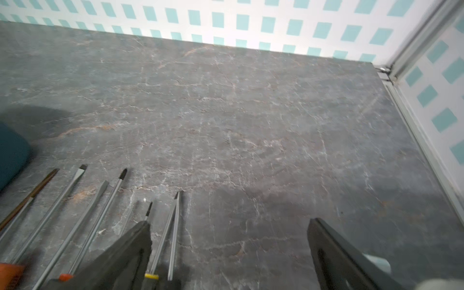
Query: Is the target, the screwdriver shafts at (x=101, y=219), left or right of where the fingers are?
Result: Left.
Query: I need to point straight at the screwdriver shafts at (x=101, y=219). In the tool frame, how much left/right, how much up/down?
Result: 139 mm left, 57 mm down.
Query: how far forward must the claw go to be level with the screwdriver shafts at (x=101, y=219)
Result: 55 mm.
